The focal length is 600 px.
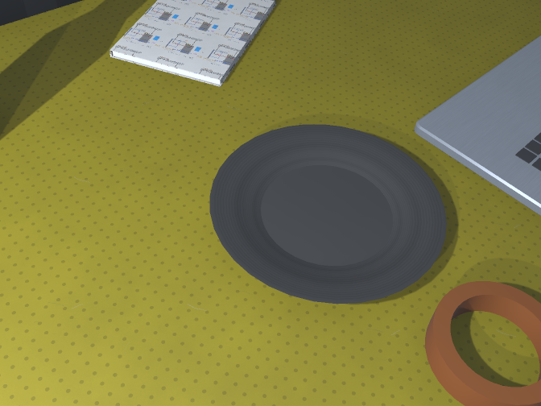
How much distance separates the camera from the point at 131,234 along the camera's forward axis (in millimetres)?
506

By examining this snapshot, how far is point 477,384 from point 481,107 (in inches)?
13.15

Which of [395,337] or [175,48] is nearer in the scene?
[395,337]

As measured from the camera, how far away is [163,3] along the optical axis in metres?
0.733

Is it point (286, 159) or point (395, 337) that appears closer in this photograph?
point (395, 337)

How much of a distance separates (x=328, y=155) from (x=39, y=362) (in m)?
0.307

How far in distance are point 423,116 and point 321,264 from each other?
0.740ft

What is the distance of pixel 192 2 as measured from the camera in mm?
740

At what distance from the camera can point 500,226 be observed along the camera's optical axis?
1.759ft

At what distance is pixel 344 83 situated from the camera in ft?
2.185

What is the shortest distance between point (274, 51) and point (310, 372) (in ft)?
1.317

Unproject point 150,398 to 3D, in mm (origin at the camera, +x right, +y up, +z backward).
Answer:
(-82, -134, -413)

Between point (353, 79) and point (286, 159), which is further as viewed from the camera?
point (353, 79)

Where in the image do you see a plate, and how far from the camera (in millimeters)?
(328,213), 529 millimeters

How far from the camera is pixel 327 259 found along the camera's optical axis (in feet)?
1.624

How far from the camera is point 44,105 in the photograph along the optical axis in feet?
1.994

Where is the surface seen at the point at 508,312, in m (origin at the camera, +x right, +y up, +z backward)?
(0.189, -0.087, -0.465)

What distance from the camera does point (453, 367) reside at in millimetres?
413
